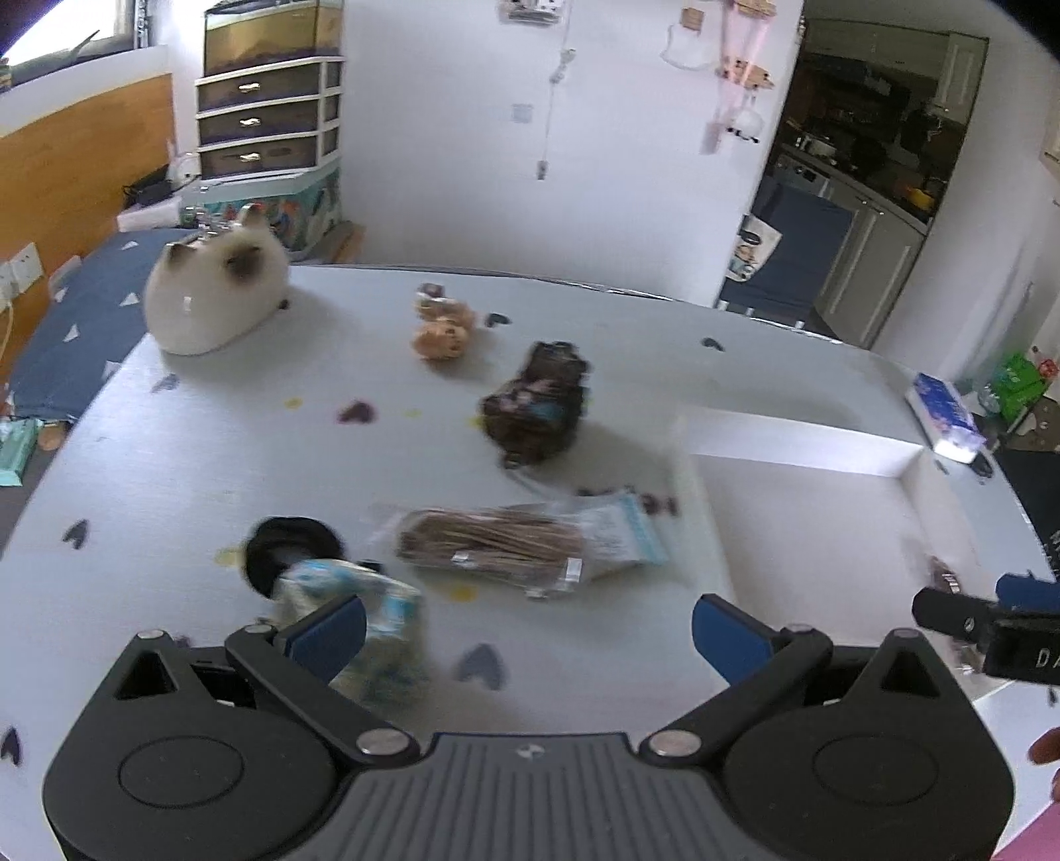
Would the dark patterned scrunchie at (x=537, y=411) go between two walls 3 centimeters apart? No.
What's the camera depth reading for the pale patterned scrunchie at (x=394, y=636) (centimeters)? Somewhere near 21.8 centimeters.
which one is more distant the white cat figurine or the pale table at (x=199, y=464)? The white cat figurine is the more distant one.
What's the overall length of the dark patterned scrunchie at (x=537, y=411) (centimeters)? I'd guess 9.4 centimeters.
